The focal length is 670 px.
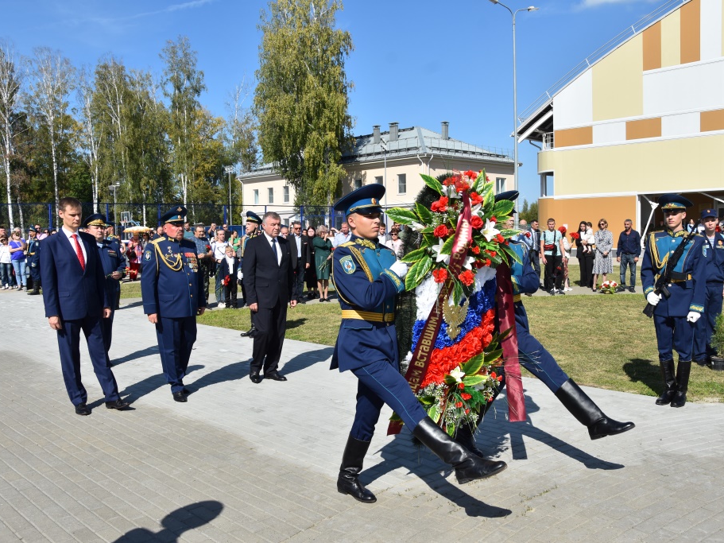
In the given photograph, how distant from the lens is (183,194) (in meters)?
57.5

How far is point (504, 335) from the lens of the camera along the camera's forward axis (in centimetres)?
475

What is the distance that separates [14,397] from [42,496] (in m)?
3.41

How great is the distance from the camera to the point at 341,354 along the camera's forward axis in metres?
4.47

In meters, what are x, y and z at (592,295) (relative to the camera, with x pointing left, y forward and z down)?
(-5.89, 17.01, 0.61)

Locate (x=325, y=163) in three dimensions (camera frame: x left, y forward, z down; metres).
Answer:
(2.61, 47.85, -7.74)

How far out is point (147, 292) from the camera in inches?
294

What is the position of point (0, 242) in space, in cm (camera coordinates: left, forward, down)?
(1147, 2133, -91)

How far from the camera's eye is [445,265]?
442 cm

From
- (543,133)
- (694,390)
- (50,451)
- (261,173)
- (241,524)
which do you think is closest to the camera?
(241,524)

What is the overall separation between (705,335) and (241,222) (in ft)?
96.4

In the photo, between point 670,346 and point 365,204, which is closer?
point 365,204

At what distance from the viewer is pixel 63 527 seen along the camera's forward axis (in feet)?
13.9

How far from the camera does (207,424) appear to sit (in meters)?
6.50

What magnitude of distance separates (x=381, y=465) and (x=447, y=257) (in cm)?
190

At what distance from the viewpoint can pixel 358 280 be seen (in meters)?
4.25

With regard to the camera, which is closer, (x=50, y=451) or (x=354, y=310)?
(x=354, y=310)

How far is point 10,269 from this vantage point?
850 inches

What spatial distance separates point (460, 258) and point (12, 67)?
48.9m

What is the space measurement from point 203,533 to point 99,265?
13.0 feet

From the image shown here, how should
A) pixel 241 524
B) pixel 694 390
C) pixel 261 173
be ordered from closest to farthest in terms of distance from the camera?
pixel 241 524, pixel 694 390, pixel 261 173

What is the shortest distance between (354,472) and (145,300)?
383 cm

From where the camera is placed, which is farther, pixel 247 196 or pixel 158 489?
pixel 247 196
